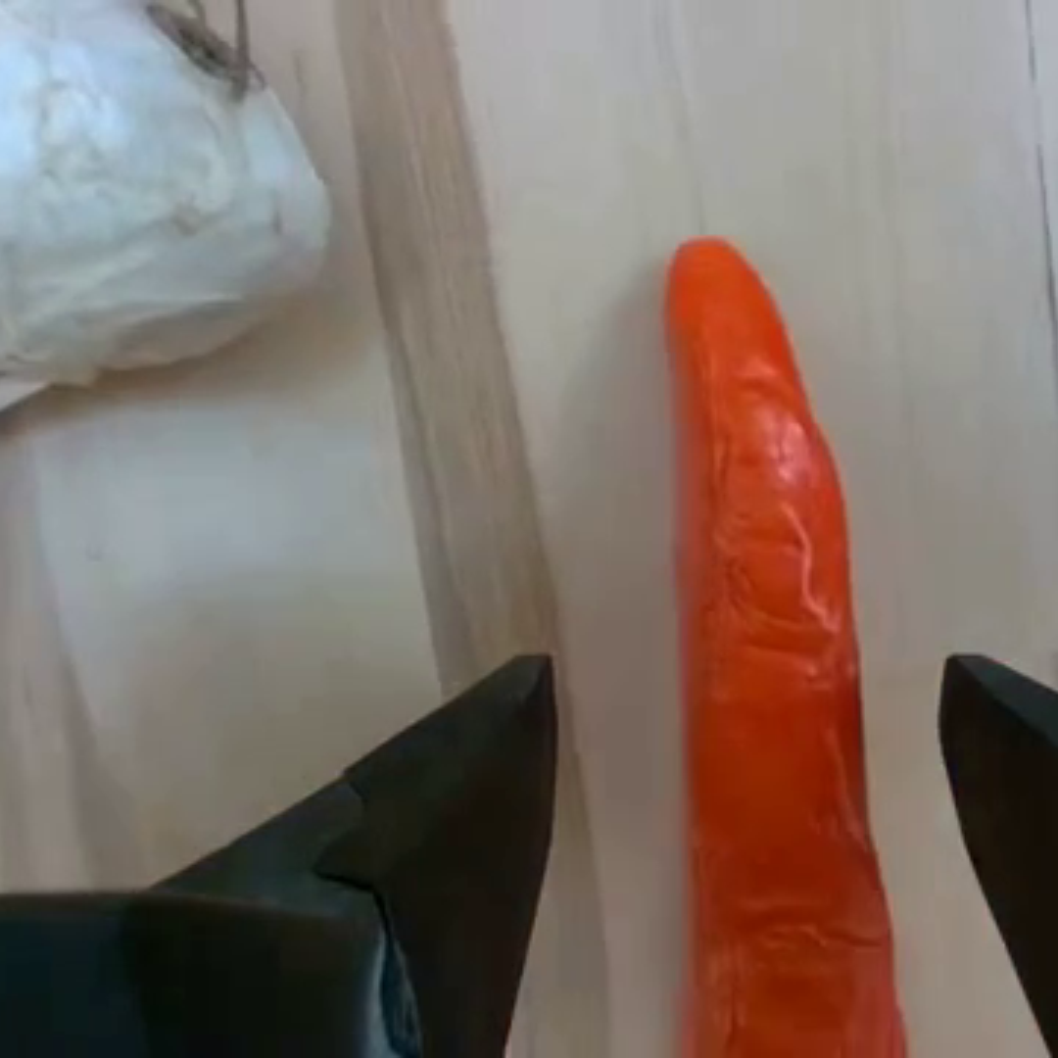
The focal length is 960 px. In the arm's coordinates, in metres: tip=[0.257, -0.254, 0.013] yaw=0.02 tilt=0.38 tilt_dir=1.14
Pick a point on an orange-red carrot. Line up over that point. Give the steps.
Orange-red carrot: at (768, 677)
Spot straight below the gripper: (749, 703)
Error right in the image ≈ 0.001 m
Error up in the image ≈ 0.004 m
Image right, in the arm's axes = (cos(yaw), sin(yaw)) = (cos(0.02), sin(0.02)) = (1.000, 0.020)
Image up, in the arm's axes = (-sin(yaw), cos(yaw)) = (-0.020, 1.000)
Move = error right × image right + error up × image up = 0.001 × (1.000, 0.020) + 0.004 × (-0.020, 1.000) = (0.001, 0.004) m
Target = tip + move = (0.257, -0.254) + (0.001, 0.004) = (0.258, -0.250) m
Distance to move = √(0.001² + 0.004²) = 0.004 m
Lined up to begin with (within 0.02 m)? 0.004 < 0.02, so yes
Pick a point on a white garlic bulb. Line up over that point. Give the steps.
White garlic bulb: at (10, 207)
Spot straight below the gripper: (749, 703)
Error right in the image ≈ -0.068 m
Error up in the image ≈ 0.047 m
Image right, in the arm's axes = (cos(yaw), sin(yaw)) = (cos(0.02), sin(0.02)) = (1.000, 0.020)
Image up, in the arm's axes = (-sin(yaw), cos(yaw)) = (-0.020, 1.000)
Move = error right × image right + error up × image up = -0.068 × (1.000, 0.020) + 0.047 × (-0.020, 1.000) = (-0.069, 0.046) m
Target = tip + move = (0.257, -0.254) + (-0.069, 0.046) = (0.188, -0.208) m
Distance to move = √((-0.069)² + 0.046²) = 0.083 m
Lined up to begin with (within 0.02 m)? 0.083 ≥ 0.02, so no
